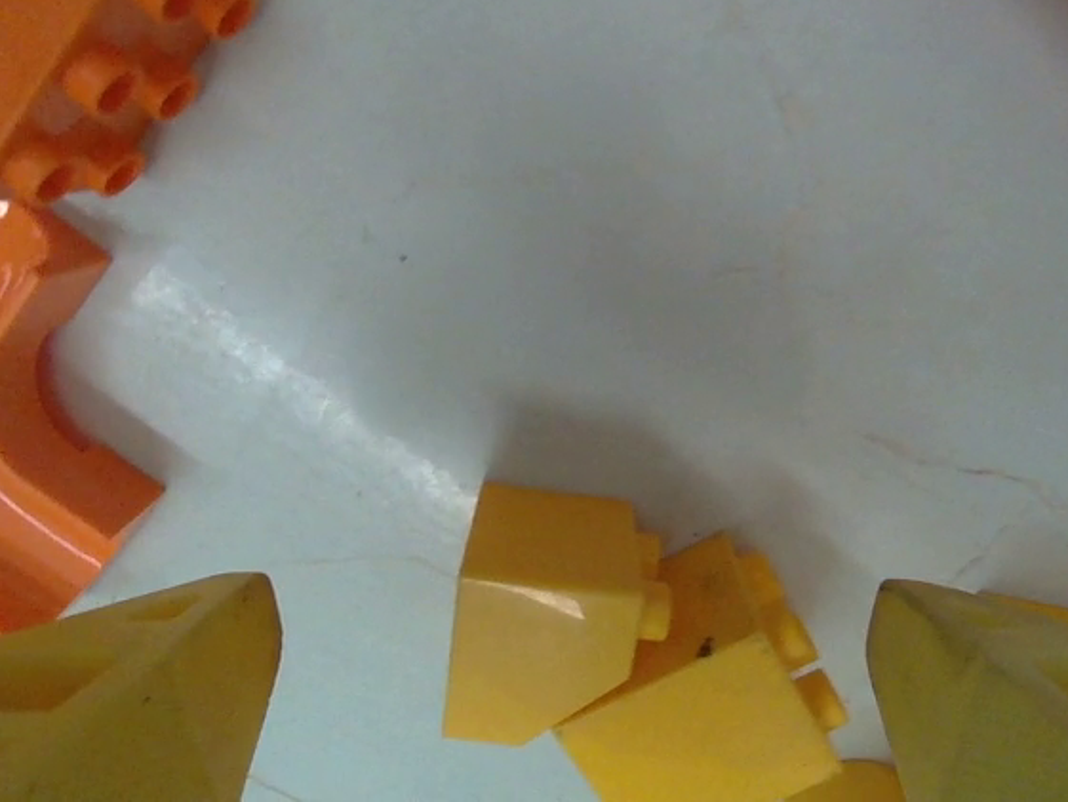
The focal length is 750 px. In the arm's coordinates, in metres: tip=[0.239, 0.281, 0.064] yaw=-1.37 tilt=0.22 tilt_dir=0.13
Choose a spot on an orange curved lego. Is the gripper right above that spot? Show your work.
Orange curved lego: at (52, 501)
Where the gripper would land: (573, 461)
Offset right in the image ≈ -0.087 m
Offset up in the image ≈ -0.002 m
Image right, in the arm's axes = (cos(yaw), sin(yaw)) = (cos(-1.37), sin(-1.37)) = (0.199, -0.980)
Image up, in the arm's axes = (-sin(yaw), cos(yaw)) = (0.980, 0.199)
Move = offset right · image right + offset up · image up = -0.087 · (0.199, -0.980) + (-0.002) · (0.980, 0.199) = (-0.019, 0.085) m
New position = tip + move = (0.239, 0.281) + (-0.019, 0.085) = (0.220, 0.366) m
Length of the move = √((-0.019)² + 0.085²) = 0.087 m
Lined up (within 0.02 m)? 0.087 ≥ 0.02, so no
